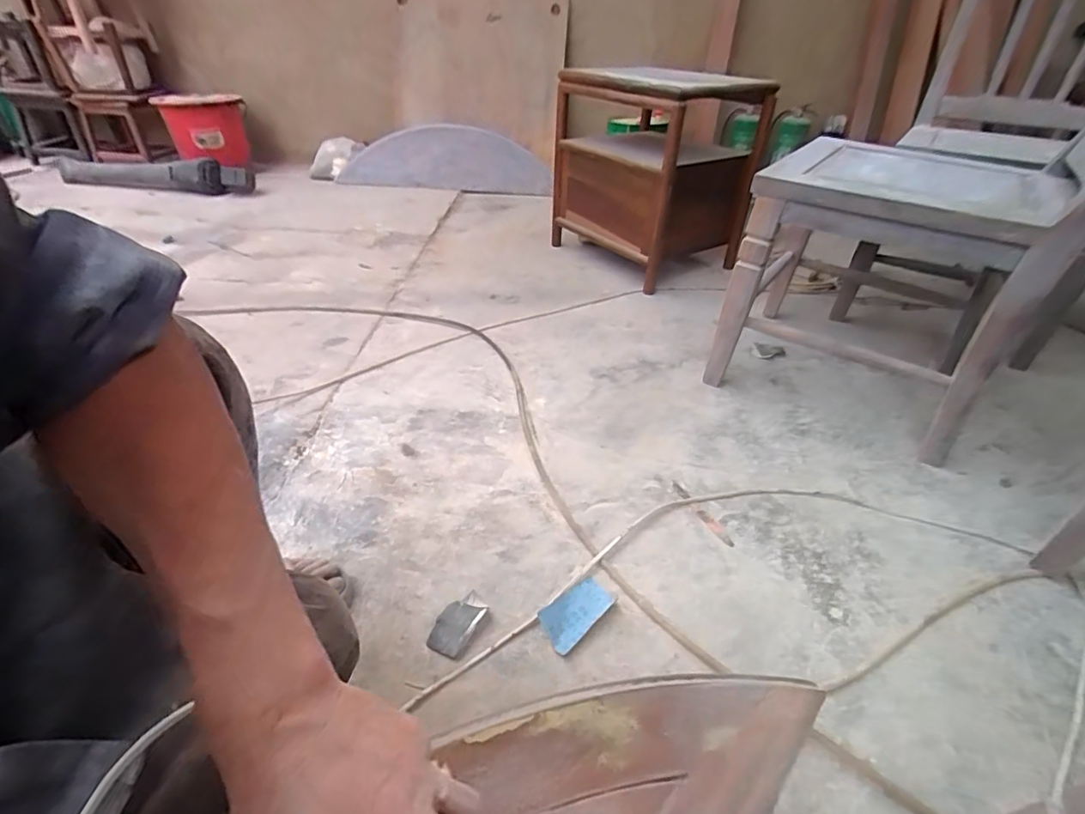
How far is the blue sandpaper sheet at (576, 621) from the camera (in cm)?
73.2
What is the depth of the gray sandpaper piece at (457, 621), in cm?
70.3
